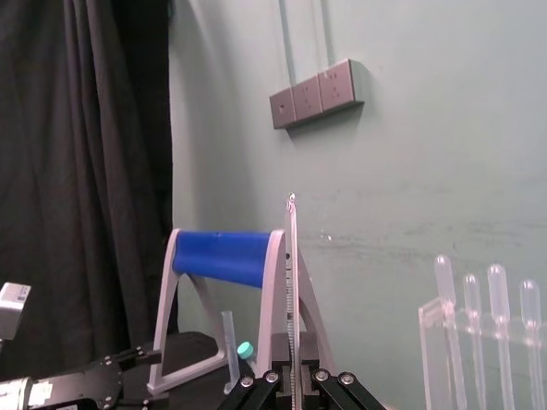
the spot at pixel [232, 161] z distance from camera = 117 cm
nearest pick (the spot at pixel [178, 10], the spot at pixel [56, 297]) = the spot at pixel [56, 297]
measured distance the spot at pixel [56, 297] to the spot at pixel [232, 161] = 69 cm
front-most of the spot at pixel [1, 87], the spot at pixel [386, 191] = the spot at pixel [386, 191]
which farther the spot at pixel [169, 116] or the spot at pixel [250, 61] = the spot at pixel [169, 116]
